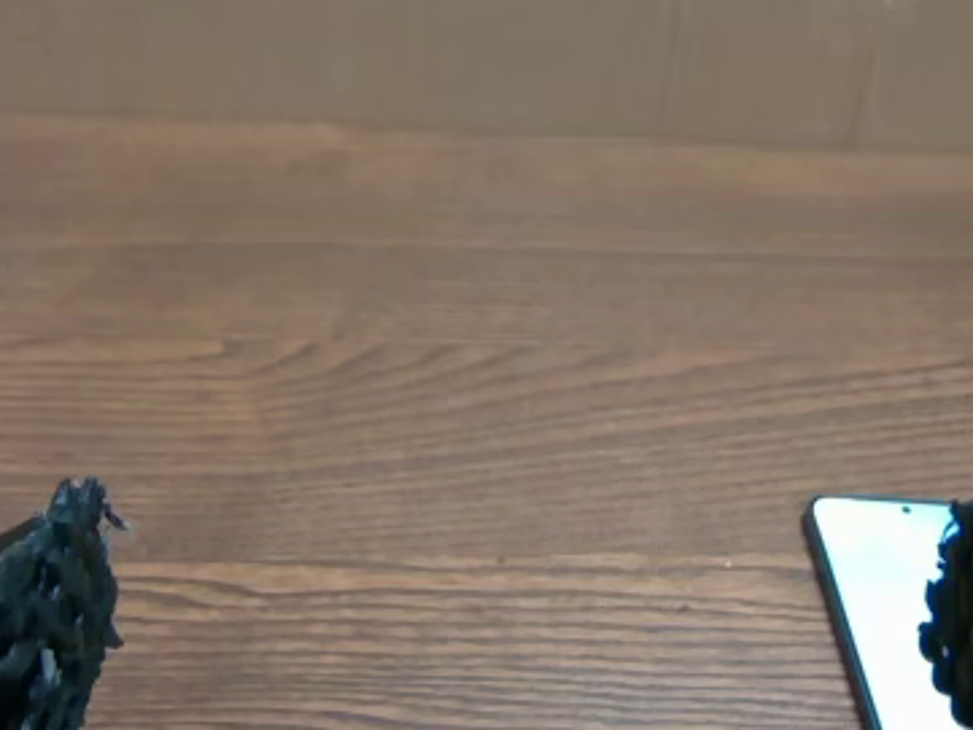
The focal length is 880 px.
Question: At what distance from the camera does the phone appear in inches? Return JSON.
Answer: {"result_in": 12.4}

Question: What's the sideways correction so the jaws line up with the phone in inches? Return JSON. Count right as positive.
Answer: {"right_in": 4.8}

